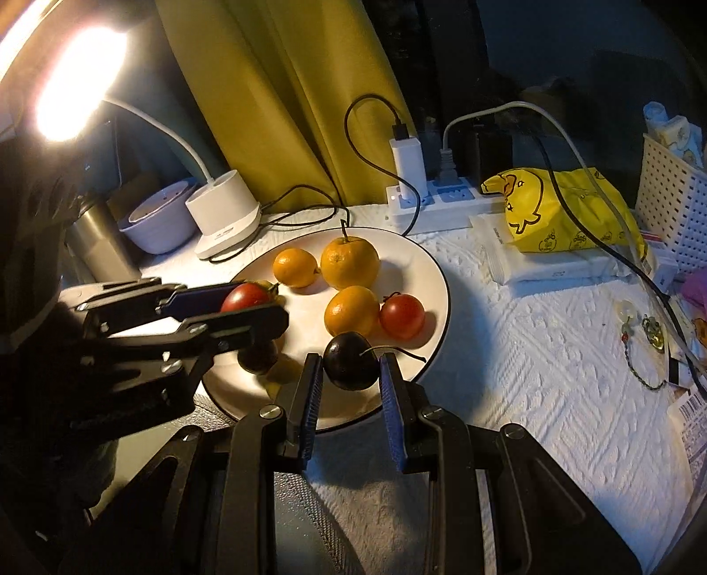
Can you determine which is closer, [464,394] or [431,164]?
[464,394]

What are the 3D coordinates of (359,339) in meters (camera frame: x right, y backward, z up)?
(0.004, -0.121, -0.023)

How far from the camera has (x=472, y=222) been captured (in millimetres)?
231

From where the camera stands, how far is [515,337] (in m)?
0.15

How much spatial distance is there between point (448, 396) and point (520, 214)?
0.14 metres

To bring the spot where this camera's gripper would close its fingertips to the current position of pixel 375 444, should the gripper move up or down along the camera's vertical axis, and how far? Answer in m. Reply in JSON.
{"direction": "down", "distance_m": 0.046}

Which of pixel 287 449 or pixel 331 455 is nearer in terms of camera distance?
pixel 287 449

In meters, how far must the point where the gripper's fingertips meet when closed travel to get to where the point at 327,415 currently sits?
0.04

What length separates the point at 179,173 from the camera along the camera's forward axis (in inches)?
15.83

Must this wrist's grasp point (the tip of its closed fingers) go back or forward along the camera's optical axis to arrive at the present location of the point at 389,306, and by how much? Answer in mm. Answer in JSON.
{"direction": "forward", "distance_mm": 31}

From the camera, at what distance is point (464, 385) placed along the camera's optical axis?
5.52 inches

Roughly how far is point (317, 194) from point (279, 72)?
0.18 m

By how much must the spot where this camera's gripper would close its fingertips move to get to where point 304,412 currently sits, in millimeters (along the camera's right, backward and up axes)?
(-16, 50, -3)

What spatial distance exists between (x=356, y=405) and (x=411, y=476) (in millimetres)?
50

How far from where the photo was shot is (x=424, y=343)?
15.3 centimetres

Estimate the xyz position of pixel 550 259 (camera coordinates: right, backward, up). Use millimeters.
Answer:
(149, -162, 22)

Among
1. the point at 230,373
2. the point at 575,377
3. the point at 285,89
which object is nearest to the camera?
the point at 575,377

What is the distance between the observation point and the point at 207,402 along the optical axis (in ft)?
0.55

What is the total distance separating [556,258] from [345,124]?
0.24 metres

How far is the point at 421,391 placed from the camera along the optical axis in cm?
9.2

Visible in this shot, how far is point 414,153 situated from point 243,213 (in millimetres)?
239

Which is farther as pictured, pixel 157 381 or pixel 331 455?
pixel 331 455

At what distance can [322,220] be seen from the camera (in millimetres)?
324

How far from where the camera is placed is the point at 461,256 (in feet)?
0.72

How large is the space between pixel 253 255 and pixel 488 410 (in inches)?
11.05

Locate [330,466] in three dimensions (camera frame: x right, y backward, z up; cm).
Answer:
(-1.1, -12.4, -9.5)

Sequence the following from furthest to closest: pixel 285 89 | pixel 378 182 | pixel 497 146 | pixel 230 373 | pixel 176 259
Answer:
pixel 176 259 → pixel 378 182 → pixel 285 89 → pixel 497 146 → pixel 230 373
